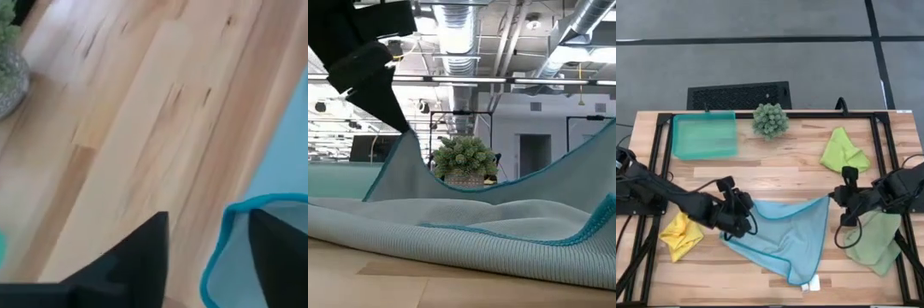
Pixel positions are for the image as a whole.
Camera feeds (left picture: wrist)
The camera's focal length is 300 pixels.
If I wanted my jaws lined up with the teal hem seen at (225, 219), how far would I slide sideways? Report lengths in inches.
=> right by 0.8
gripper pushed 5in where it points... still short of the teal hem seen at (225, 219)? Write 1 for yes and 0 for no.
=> 0
